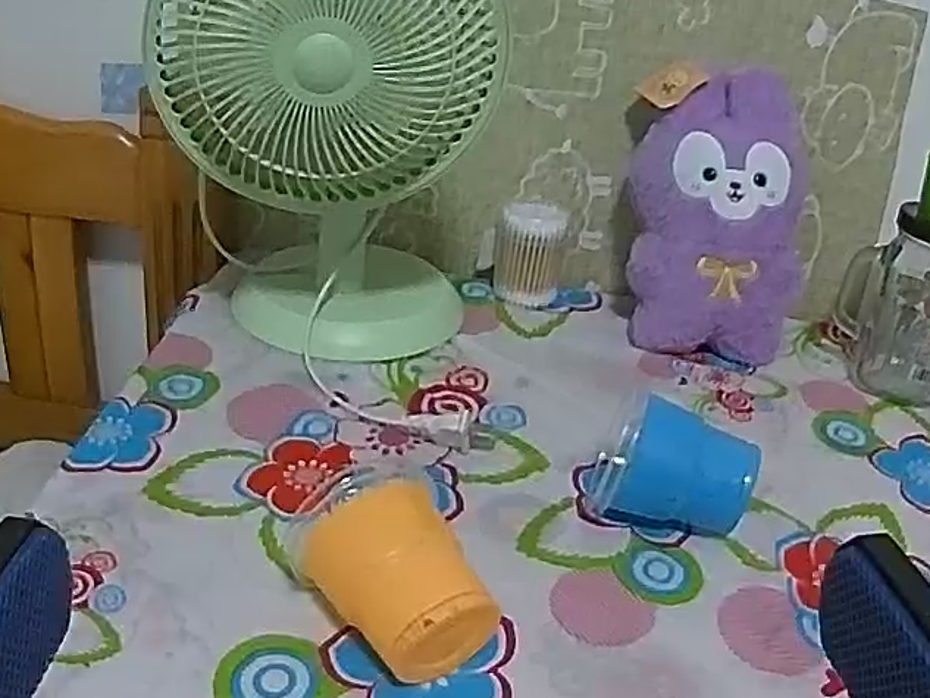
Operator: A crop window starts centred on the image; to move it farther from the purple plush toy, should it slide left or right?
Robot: left
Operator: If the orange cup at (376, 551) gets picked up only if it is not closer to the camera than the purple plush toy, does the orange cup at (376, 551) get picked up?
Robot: no
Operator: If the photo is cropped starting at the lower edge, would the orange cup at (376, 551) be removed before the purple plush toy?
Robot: yes
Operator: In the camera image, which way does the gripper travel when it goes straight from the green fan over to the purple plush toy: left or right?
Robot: right
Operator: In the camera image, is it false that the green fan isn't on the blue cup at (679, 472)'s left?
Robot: yes
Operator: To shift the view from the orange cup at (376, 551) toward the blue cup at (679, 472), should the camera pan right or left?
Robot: right
